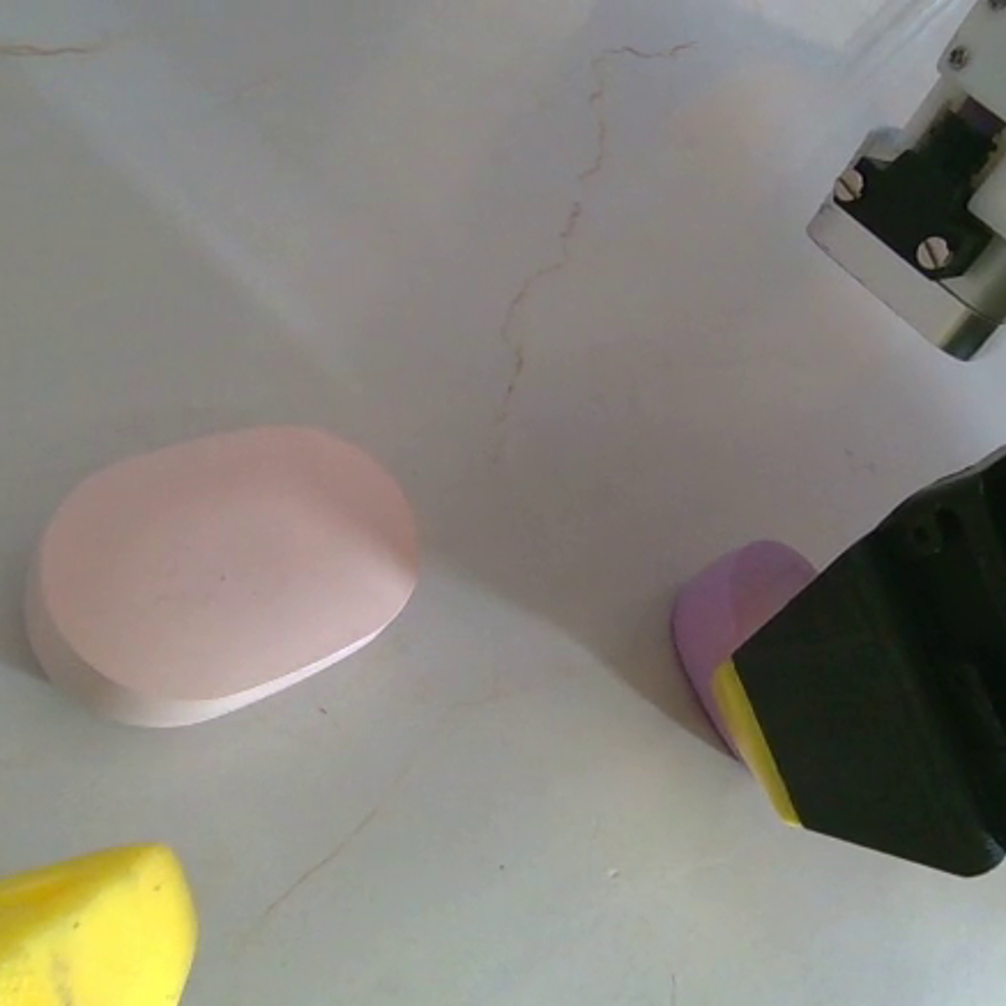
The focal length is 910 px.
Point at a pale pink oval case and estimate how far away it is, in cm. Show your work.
Pixel: (222, 574)
Opposite edges: (168, 447), (267, 693)
Size in the image = √((267 - 168)² + (693 - 447)²) = 265 px
True size ≈ 4.0 cm
Distance from the camera = focal length × true size / size in the image = 910 × 4.0 / 265 = 13.7 cm
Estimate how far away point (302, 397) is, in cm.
18.4
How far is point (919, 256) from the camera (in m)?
0.155
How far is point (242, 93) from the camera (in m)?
0.203
